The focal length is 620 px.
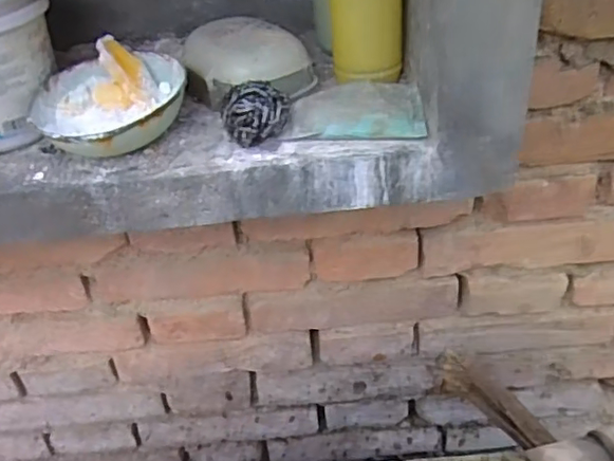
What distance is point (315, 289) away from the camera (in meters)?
0.701

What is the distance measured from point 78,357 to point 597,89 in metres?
0.637

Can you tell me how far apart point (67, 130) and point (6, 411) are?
471 mm

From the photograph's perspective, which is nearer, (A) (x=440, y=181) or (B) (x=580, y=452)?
(B) (x=580, y=452)

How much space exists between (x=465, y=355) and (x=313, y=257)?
0.748ft

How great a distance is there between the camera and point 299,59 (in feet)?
1.722

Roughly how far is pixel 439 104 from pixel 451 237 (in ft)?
0.840

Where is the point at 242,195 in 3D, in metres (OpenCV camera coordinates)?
(-0.050, -0.027, 0.474)

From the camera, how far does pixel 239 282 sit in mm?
693

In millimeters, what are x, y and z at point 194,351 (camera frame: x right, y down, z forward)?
(-136, 146, 747)

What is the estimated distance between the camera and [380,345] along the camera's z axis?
0.752 metres

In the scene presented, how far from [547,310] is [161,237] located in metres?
0.454

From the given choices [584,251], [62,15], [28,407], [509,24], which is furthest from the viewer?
[28,407]

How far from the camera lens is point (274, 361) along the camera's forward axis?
759mm

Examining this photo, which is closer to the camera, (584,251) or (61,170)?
(61,170)

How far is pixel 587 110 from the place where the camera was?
593 millimetres

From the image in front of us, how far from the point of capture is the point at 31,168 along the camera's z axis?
47.8 cm

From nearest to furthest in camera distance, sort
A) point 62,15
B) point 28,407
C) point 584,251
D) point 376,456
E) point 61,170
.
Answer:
point 61,170, point 62,15, point 584,251, point 28,407, point 376,456

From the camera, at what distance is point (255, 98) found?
1.546 feet

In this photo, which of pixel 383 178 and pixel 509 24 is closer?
pixel 509 24

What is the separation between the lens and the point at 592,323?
0.749m

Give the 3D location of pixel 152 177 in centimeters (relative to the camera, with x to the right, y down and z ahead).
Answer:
(-11.6, -4.0, 46.3)

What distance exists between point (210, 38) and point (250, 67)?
59 mm
